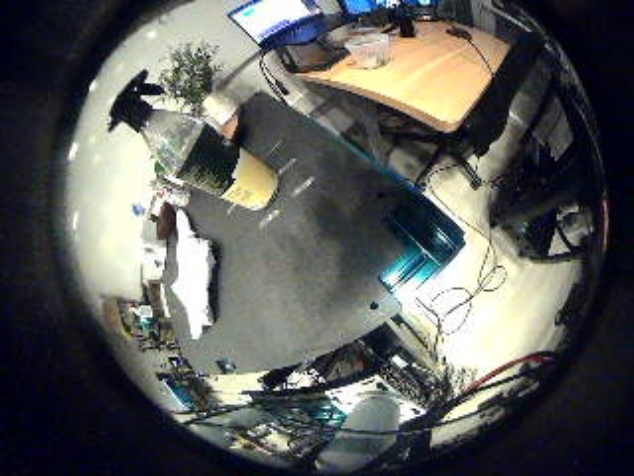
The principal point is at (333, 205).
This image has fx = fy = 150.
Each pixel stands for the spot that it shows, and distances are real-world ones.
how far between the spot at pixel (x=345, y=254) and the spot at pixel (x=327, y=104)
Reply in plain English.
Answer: It comes to 38.2in.
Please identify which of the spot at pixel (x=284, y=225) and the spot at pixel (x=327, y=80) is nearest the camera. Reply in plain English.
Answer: The spot at pixel (x=284, y=225) is closer.
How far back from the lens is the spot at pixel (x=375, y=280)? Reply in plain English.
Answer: The depth is 5.9in.
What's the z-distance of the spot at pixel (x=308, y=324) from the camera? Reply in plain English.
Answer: The camera is 6.1in from the spot at pixel (x=308, y=324).
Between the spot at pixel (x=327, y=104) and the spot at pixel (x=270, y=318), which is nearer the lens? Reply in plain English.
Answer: It looks like the spot at pixel (x=270, y=318) is nearer.
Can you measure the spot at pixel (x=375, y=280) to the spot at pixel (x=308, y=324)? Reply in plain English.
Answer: Around 4.2in.
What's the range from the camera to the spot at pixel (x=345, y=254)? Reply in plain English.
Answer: Looks like 6.7in.
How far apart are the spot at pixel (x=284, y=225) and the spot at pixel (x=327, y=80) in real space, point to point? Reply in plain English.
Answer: Around 16.4in, point to point.
